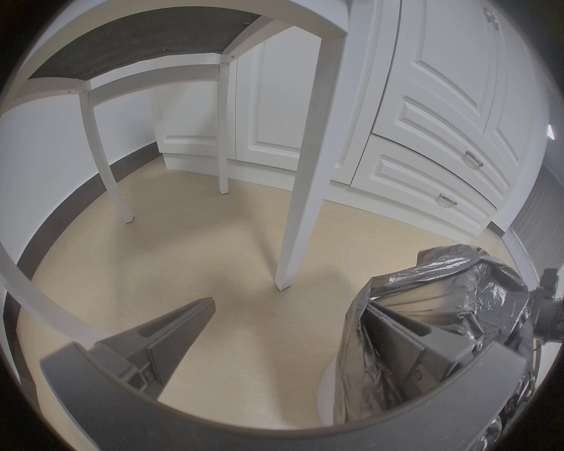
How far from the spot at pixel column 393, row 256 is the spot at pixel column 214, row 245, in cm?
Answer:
49.9
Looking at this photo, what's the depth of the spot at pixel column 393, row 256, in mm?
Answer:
387
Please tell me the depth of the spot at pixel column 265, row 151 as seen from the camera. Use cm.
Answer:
46.0
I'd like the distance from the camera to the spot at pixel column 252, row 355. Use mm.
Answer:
196
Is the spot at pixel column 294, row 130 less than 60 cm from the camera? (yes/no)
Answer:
yes
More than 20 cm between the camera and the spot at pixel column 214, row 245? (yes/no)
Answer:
yes
